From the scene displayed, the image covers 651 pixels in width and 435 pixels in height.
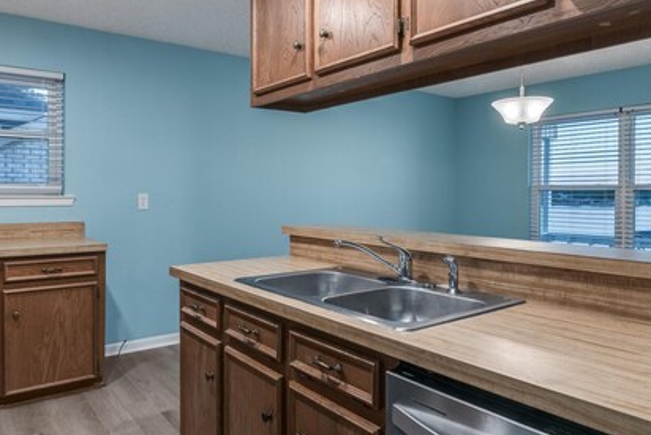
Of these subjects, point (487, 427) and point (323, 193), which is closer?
point (487, 427)

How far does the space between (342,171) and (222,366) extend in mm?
3424

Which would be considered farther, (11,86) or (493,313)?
(11,86)

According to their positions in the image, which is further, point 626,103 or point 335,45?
point 626,103

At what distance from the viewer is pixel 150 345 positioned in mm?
3872

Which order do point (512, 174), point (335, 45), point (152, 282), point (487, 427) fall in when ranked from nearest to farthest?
point (487, 427), point (335, 45), point (152, 282), point (512, 174)

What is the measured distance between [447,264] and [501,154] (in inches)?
170

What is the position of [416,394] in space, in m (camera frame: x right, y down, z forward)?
(0.19, 0.38, 1.12)

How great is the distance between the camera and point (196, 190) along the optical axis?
13.3 ft

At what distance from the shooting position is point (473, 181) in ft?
19.7

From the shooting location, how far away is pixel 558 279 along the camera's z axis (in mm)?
1539

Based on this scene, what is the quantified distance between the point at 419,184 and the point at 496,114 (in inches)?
45.1

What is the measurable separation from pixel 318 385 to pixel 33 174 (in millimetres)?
2898

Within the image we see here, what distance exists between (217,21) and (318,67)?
1721mm

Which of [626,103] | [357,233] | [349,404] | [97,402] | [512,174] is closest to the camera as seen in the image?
[349,404]

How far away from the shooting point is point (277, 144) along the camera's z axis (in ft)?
14.8

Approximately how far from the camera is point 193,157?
4.01 metres

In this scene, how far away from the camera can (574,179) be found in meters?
5.09

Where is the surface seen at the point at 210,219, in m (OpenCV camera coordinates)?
(-0.97, 0.01, 4.13)

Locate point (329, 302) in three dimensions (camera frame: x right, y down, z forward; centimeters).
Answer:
(1, 27, 162)

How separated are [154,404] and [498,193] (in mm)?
4282

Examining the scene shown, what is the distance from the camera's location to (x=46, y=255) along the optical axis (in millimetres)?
2817

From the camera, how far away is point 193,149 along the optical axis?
13.1ft
